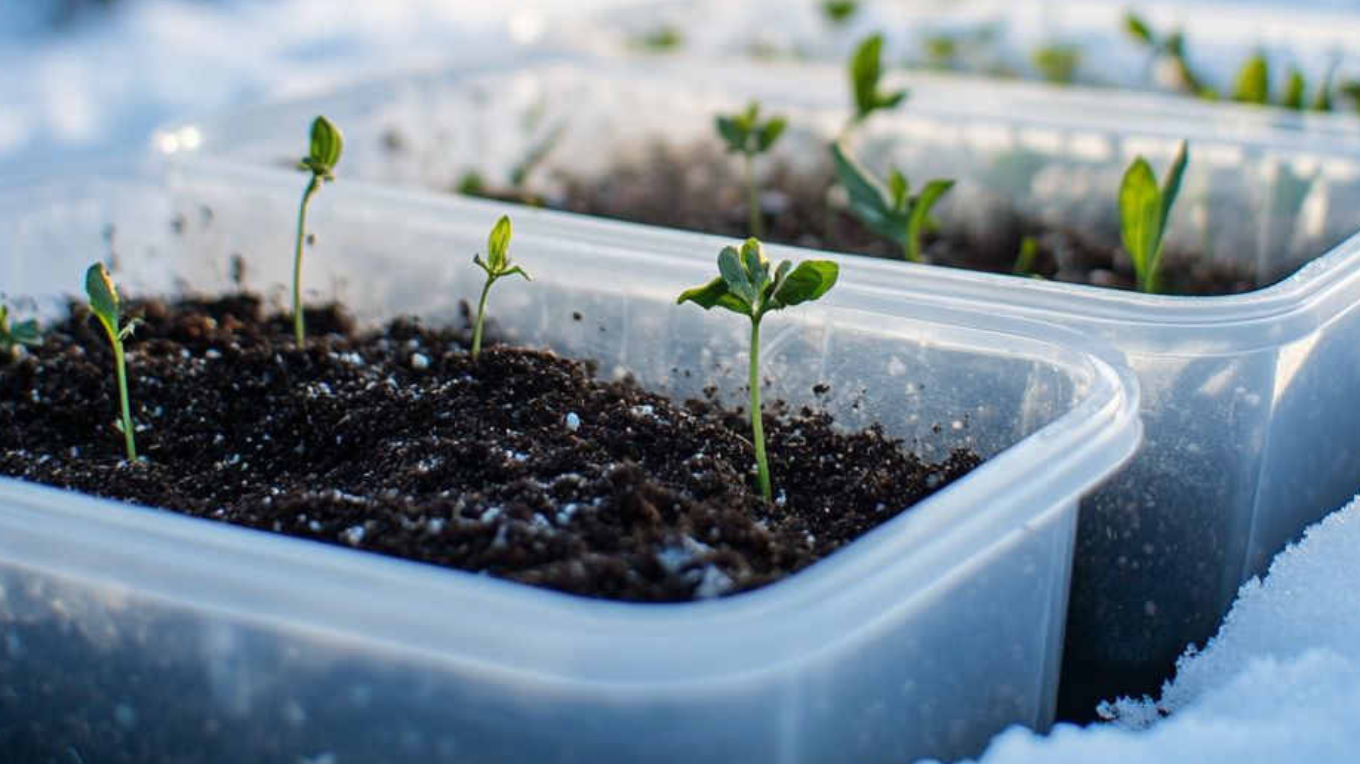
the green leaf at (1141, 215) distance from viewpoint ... 539 millimetres.
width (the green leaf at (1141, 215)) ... 9 millimetres.
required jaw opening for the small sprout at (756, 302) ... 27 millimetres.
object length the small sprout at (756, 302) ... 46 millimetres.
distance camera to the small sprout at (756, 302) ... 477 millimetres.
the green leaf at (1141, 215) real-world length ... 27 millimetres.
